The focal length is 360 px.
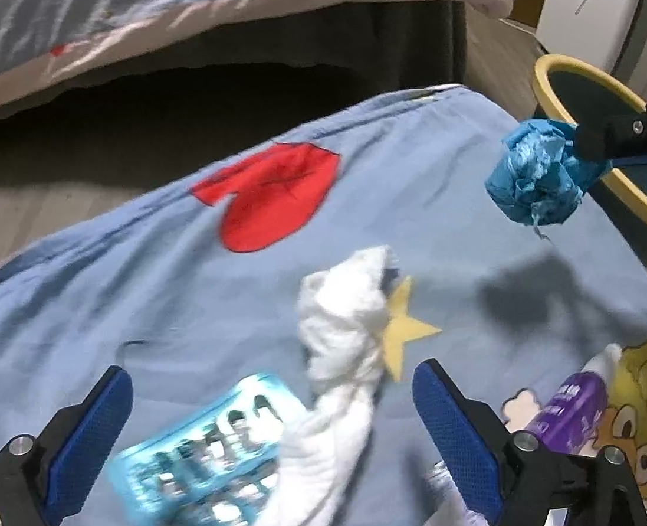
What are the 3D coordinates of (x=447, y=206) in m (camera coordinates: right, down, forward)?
(0.078, -0.035, 0.217)

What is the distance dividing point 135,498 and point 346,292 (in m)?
0.13

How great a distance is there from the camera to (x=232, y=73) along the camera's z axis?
66.4cm

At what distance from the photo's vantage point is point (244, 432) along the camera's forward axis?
14.4 centimetres

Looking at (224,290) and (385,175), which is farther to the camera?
(385,175)

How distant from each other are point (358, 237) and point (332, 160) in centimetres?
5.7

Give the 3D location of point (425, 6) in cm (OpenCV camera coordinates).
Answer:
(13.4, -30.5, 34.7)

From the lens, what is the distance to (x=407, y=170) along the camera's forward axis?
228 mm

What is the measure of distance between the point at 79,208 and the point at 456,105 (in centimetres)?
55.8

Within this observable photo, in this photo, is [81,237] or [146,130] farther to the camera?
[146,130]

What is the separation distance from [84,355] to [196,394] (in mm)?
66

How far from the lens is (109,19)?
329 mm

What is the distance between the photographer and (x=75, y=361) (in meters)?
0.15

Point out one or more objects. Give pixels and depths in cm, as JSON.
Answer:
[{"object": "blue blister pack", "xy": [203, 474], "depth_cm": 13.2}, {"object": "white tissue", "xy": [344, 326], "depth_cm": 14.1}]

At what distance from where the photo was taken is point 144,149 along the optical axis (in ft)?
1.83

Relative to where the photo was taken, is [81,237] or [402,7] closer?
[81,237]

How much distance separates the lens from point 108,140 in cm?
57.0

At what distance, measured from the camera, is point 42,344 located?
0.15 m
